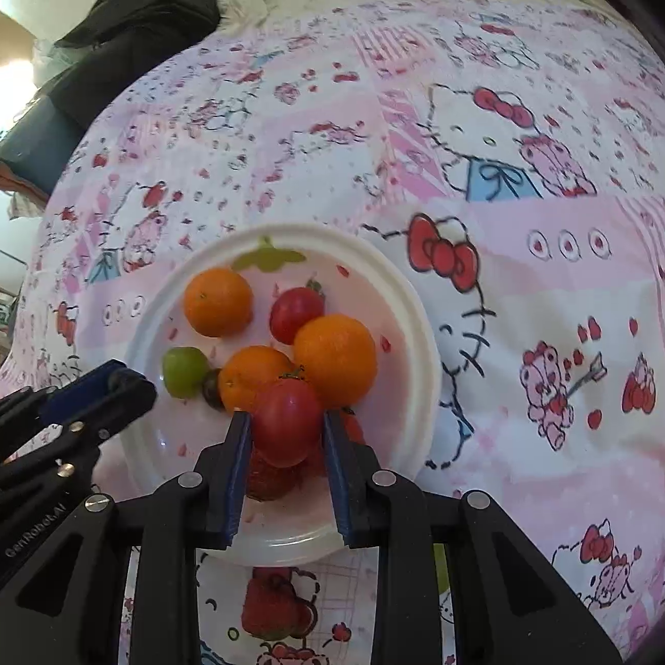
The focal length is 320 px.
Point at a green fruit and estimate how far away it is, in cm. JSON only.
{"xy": [186, 366], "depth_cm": 18.6}
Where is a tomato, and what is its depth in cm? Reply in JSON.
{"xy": [297, 306], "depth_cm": 16.5}
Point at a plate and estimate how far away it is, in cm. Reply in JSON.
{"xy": [292, 529], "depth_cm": 13.9}
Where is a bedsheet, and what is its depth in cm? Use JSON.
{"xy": [519, 153], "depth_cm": 13.4}
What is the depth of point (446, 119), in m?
0.165
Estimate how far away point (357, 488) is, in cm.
7.4
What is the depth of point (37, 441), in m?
0.225
